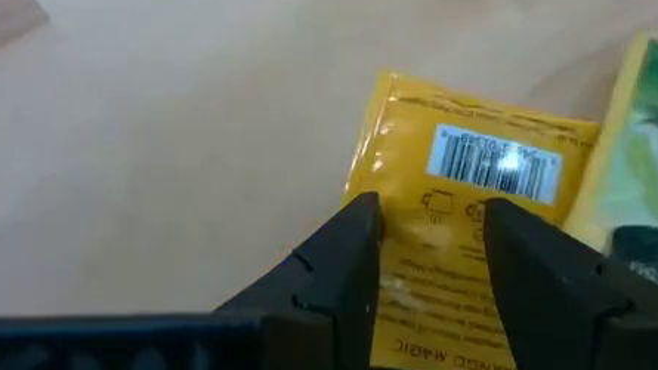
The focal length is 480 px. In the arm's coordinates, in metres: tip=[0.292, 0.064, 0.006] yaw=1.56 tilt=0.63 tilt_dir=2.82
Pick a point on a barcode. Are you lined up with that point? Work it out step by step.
Barcode: at (484, 165)
Going straight down, the gripper lands at: (435, 216)
Gap right in the image ≈ 0.010 m
Gap up in the image ≈ 0.011 m
Image right, in the arm's axes = (cos(yaw), sin(yaw)) = (cos(1.56), sin(1.56)) = (0.011, 1.000)
Image up, in the arm's axes = (-sin(yaw), cos(yaw)) = (-1.000, 0.011)
Move = gap right × image right + gap up × image up = 0.010 × (0.011, 1.000) + 0.011 × (-1.000, 0.011) = (-0.011, 0.010) m
Target = tip + move = (0.292, 0.064) + (-0.011, 0.010) = (0.281, 0.074) m
Distance to move = √((-0.011)² + 0.010²) = 0.015 m
Lined up (within 0.02 m)? 0.015 < 0.02, so yes
